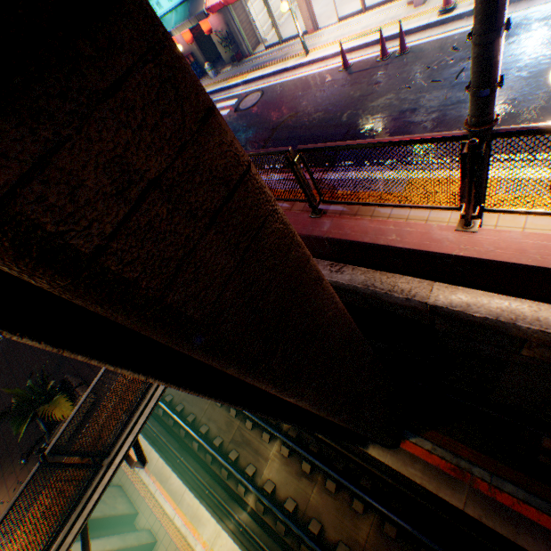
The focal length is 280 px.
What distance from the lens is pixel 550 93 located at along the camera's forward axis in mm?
5687

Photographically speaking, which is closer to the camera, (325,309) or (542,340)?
(325,309)

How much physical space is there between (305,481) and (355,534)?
81.5 inches

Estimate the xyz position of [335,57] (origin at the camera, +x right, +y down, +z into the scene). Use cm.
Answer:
(225, -827, 1077)

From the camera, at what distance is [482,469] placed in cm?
760

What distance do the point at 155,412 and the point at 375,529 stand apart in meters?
11.5

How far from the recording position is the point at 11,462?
6.75 metres

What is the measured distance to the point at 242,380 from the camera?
3647 mm

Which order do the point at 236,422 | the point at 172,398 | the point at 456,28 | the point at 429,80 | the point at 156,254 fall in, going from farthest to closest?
the point at 172,398
the point at 236,422
the point at 456,28
the point at 429,80
the point at 156,254

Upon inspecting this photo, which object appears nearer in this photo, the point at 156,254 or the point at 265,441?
the point at 156,254

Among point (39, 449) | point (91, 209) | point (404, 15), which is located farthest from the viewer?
point (404, 15)

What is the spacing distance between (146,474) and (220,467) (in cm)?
314

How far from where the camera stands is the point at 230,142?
1.80 m

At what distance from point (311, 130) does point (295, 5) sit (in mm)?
12662

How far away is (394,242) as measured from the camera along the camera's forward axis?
4128 mm

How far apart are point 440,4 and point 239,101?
26.2 feet

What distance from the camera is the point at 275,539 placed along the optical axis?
9962 millimetres

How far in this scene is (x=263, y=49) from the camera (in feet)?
48.2

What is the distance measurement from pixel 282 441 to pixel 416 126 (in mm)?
11578

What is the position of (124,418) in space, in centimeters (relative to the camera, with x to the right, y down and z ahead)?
(-312, 295, 585)

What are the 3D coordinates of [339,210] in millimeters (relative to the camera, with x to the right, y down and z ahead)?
(1421, -1450, 6354)

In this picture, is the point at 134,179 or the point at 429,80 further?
the point at 429,80

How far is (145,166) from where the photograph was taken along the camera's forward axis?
1.42 m
